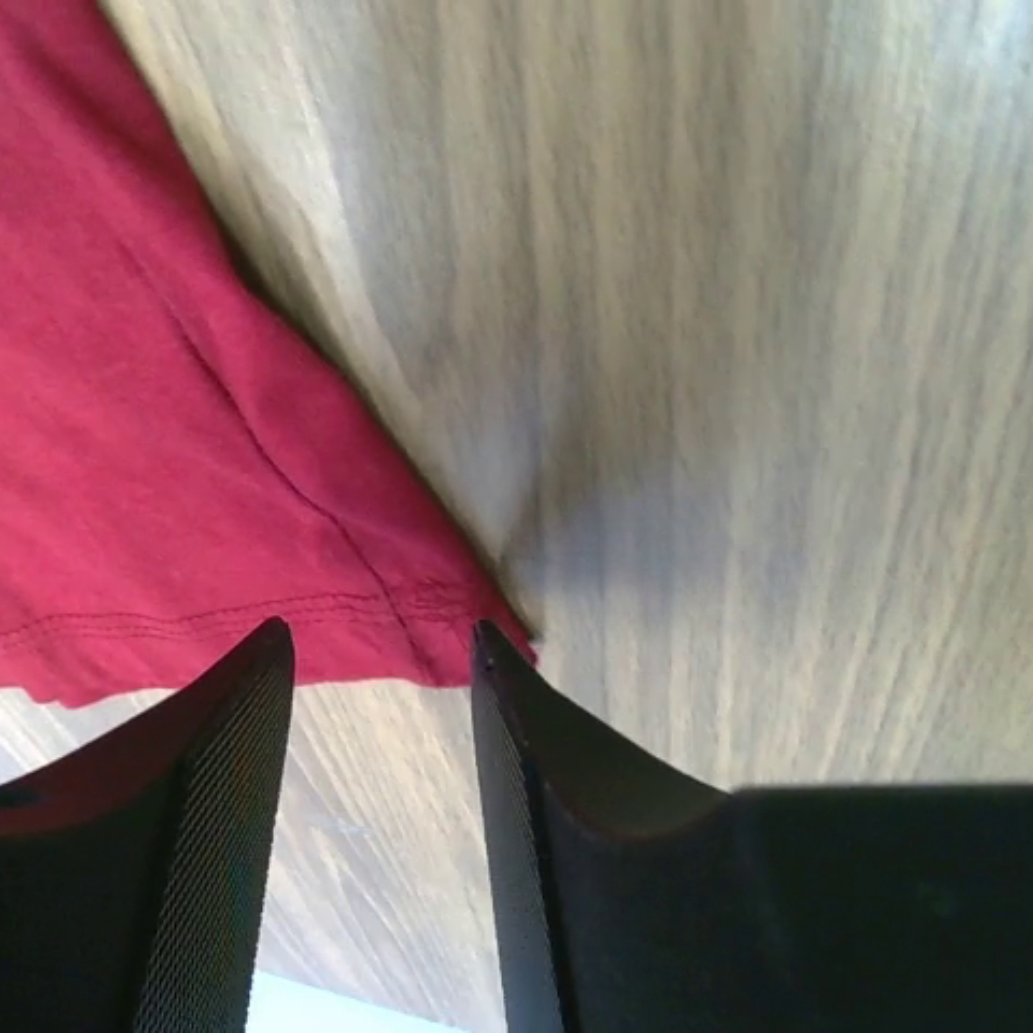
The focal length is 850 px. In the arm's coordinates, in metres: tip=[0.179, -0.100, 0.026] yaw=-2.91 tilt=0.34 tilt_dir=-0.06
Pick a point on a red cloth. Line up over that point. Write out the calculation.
Red cloth: at (31, 453)
Spot straight below the gripper: (402, 576)
Offset right in the picture ≈ -0.078 m
Offset up in the picture ≈ 0.010 m
Picture right, in the arm's axes = (cos(yaw), sin(yaw)) = (cos(-2.91), sin(-2.91)) = (-0.973, -0.230)
Picture up, in the arm's axes = (-sin(yaw), cos(yaw)) = (0.230, -0.973)
Move = offset right × picture right + offset up × picture up = -0.078 × (-0.973, -0.230) + 0.010 × (0.230, -0.973) = (0.078, 0.008) m
Goal = tip + move = (0.179, -0.100) + (0.078, 0.008) = (0.257, -0.092) m
Distance to move = √(0.078² + 0.008²) = 0.078 m
Already lined up (within 0.02 m)? 0.078 ≥ 0.02, so no
